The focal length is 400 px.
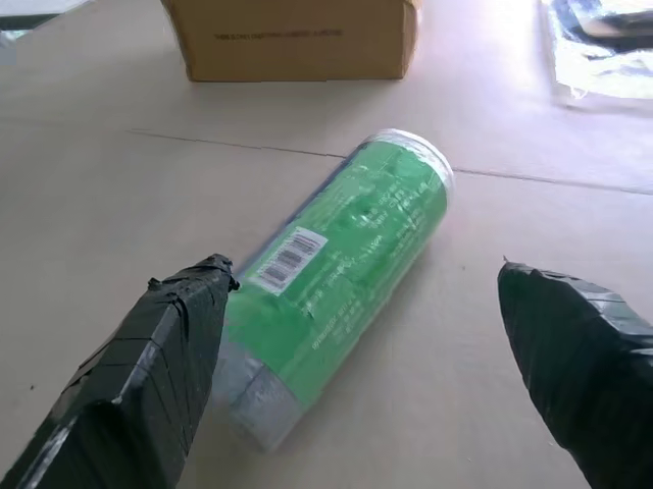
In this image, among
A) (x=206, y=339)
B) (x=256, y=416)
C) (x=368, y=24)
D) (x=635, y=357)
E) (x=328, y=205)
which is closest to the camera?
(x=635, y=357)

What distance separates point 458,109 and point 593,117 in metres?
0.09

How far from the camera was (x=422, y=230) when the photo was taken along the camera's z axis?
18.0cm

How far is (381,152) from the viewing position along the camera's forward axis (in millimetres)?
188

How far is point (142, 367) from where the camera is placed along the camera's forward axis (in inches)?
2.32

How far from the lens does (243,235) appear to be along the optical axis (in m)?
0.23

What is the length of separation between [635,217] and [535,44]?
206 millimetres

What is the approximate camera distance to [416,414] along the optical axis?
0.15 meters

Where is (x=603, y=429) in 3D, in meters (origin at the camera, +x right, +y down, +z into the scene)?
(0.047, 0.031, 0.065)

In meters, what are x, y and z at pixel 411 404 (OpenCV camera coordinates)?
(0.035, 0.062, 0.156)

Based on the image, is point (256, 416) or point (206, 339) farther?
point (256, 416)

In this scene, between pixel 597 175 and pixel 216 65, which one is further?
pixel 216 65

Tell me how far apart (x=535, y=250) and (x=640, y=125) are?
5.19 inches

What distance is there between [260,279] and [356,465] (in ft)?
0.25

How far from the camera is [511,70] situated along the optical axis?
1.033 ft

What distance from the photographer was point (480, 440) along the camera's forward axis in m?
0.14

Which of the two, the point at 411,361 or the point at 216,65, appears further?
the point at 216,65

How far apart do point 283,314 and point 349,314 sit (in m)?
0.03

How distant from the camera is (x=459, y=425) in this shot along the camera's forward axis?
147 mm

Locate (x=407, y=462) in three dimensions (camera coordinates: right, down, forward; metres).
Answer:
(0.031, 0.078, 0.143)

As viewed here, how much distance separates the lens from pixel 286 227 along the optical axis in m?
0.17

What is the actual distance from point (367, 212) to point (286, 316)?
0.06 metres

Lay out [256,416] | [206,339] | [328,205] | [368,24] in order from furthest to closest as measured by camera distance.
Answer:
[368,24]
[328,205]
[256,416]
[206,339]
